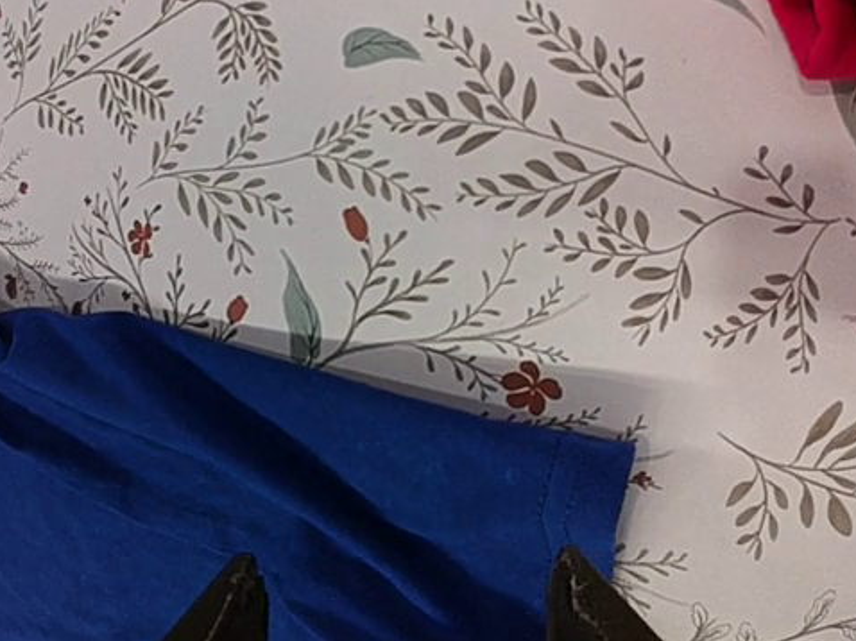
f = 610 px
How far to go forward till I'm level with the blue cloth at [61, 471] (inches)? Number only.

4

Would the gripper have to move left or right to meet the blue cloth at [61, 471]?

left

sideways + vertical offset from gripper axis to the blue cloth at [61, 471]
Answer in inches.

left by 6, down by 4

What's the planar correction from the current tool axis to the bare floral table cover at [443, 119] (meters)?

right by 0.01, up by 0.06

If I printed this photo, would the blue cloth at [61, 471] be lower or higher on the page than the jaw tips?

higher

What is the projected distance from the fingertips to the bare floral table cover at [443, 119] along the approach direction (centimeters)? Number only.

9

